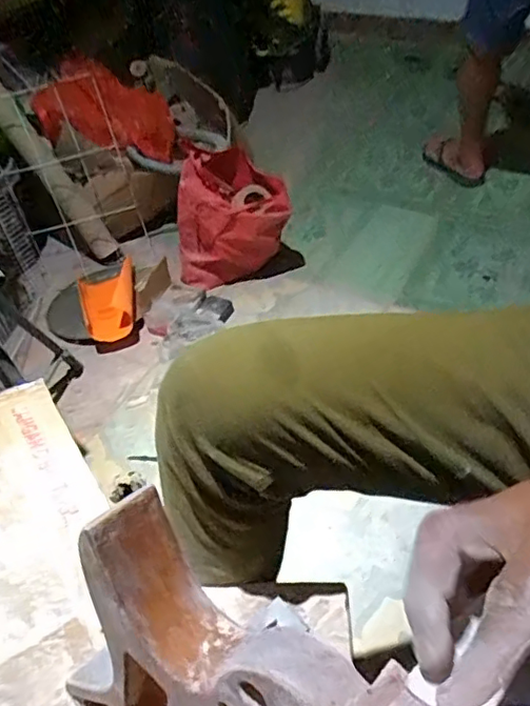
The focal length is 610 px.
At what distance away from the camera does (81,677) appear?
386mm

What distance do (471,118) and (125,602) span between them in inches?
72.20

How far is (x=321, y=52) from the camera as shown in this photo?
236.3cm

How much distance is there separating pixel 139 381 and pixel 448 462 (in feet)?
3.200

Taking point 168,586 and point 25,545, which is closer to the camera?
point 168,586

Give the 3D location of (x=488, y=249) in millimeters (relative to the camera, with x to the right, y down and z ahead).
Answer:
(553, -255, 1508)

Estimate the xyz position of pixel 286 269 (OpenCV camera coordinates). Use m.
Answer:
(0.054, -0.211, 1.554)

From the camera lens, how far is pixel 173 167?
1.558 metres

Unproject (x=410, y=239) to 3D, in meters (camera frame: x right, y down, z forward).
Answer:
(0.382, -0.298, 1.600)

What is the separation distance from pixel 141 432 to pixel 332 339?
2.706 feet

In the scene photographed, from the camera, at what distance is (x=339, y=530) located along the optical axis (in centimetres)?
103.4

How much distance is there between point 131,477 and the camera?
1.061 meters

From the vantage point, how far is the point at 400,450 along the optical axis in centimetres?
44.8

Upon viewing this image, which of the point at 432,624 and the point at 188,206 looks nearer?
the point at 432,624

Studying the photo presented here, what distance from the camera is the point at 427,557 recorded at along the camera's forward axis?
240mm

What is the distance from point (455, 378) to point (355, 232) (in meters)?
1.234

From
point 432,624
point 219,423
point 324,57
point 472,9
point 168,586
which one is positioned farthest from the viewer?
point 324,57

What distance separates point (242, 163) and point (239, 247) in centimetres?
18.8

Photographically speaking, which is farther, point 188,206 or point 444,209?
point 444,209

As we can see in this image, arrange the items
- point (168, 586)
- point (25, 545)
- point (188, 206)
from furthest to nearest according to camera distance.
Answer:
point (188, 206), point (25, 545), point (168, 586)

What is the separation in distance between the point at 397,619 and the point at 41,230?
1250 mm

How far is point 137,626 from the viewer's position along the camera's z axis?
11.65 inches

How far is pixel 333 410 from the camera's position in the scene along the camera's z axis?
1.461ft
